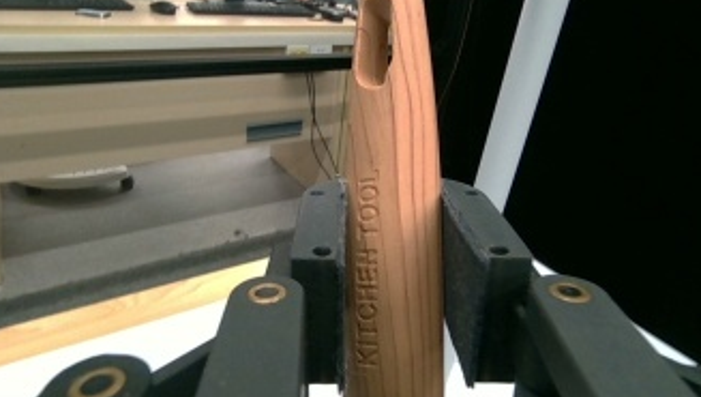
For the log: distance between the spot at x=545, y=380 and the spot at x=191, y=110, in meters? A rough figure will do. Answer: 1.65 m
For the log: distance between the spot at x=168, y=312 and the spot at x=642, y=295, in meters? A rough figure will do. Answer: 1.26 m
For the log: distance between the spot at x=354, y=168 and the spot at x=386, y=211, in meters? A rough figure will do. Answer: 0.01 m
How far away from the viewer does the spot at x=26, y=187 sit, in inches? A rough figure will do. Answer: 79 in
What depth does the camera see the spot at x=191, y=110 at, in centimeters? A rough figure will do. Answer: 158 cm
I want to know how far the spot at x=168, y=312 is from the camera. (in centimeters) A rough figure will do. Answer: 52 cm
